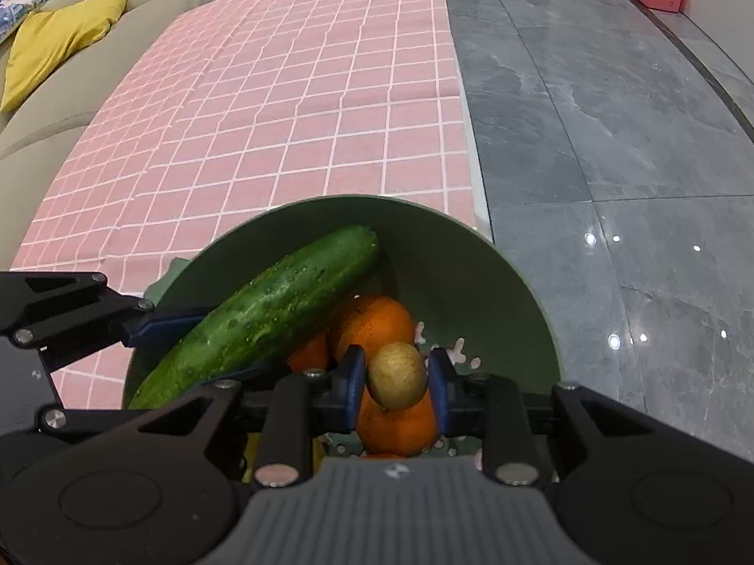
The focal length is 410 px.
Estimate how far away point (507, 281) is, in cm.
17.1
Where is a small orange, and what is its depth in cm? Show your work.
Location: (369, 322)
Edges: (329, 344), (406, 309)
Apparent size = sqrt((406 - 329)^2 + (344 - 309)^2) = 85 px
Real size: about 4.5 cm
Distance = focal length * real size / apparent size = 410 * 4.5 / 85 = 21.7 cm
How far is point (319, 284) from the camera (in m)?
0.179
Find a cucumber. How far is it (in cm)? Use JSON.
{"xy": [284, 305], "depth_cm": 17.0}
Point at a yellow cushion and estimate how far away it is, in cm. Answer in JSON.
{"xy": [102, 12], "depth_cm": 82.8}
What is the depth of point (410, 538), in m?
0.043
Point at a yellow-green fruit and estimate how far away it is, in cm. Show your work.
Location: (396, 369)
Edges: (396, 342), (396, 409)
Apparent size = 409 - 342 = 67 px
Real size: about 2.3 cm
Distance = focal length * real size / apparent size = 410 * 2.3 / 67 = 14.1 cm
